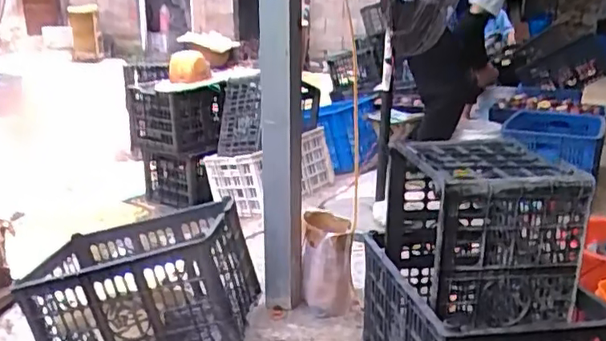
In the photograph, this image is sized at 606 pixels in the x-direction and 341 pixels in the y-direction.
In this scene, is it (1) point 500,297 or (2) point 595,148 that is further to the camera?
(2) point 595,148

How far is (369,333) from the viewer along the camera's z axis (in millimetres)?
1407

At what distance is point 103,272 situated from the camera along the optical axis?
4.421ft

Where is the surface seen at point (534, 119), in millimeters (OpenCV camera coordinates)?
(1016, -224, 2669)

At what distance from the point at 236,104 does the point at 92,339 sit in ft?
4.665

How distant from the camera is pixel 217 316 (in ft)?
4.507

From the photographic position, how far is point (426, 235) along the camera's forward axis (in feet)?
4.593

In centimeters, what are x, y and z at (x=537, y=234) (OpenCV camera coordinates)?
(43.3, 11.9, 111.3)

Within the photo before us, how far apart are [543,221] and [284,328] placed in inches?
28.08

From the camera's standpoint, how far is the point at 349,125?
2899mm

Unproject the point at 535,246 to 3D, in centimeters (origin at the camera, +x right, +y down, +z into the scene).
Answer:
(43.2, 14.2, 112.0)

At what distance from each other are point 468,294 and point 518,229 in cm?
15.0

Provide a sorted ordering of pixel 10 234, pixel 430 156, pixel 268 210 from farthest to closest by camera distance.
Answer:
pixel 10 234 > pixel 268 210 > pixel 430 156

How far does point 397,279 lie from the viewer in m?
1.238

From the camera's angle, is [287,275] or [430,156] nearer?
[430,156]

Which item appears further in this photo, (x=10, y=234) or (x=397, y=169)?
(x=10, y=234)

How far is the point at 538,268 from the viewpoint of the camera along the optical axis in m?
1.114

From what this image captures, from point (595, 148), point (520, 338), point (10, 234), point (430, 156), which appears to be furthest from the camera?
point (595, 148)

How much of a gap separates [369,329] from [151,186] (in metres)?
1.731

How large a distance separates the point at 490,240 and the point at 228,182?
1.600 meters

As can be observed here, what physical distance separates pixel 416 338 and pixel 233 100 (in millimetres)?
1715

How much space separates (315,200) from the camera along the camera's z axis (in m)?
2.669

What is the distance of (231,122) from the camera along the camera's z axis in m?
2.687
